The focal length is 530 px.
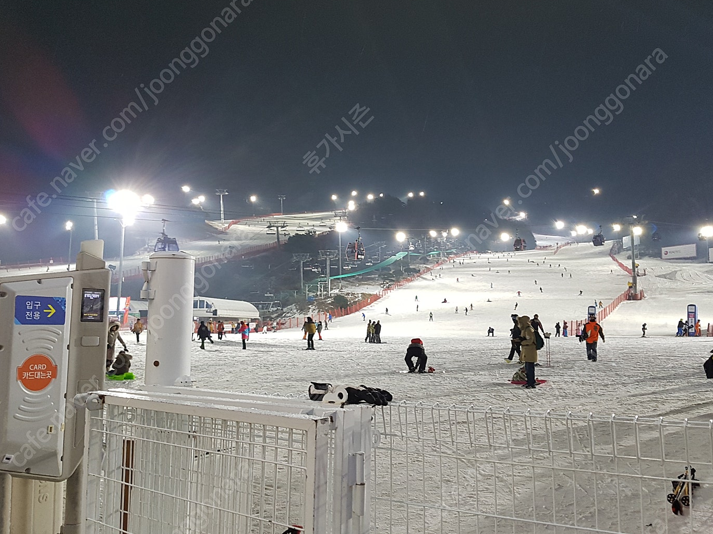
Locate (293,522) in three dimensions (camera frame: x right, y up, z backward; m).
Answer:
(-0.52, -2.11, -4.38)

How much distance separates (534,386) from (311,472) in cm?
926

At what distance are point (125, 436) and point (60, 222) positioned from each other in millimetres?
68715

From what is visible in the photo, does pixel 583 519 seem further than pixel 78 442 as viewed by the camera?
Yes

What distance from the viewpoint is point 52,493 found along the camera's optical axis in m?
2.91

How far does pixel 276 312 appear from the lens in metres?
52.5

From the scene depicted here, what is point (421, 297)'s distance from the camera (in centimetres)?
4588

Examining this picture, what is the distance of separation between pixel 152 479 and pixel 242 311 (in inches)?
1670

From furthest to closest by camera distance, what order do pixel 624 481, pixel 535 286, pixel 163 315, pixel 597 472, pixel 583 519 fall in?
pixel 535 286 > pixel 163 315 > pixel 624 481 > pixel 583 519 > pixel 597 472

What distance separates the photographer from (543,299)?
4154 centimetres

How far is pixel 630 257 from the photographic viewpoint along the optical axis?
66.9 metres

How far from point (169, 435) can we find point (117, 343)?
22.3 meters

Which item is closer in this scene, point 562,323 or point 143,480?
point 143,480

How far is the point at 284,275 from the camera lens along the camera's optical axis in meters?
68.5

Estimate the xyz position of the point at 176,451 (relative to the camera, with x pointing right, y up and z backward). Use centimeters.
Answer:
(-92, -95, -273)

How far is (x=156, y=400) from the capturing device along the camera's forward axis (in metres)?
2.31

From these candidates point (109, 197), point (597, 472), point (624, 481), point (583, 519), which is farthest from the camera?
point (109, 197)

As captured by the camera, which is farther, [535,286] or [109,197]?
[535,286]

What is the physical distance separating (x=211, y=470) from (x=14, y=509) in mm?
1382

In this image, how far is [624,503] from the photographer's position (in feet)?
13.6

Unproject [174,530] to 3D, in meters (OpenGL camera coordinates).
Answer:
(-0.84, -1.23, -2.47)

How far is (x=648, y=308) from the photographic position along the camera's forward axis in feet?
115

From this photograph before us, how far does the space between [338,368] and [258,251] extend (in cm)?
6014
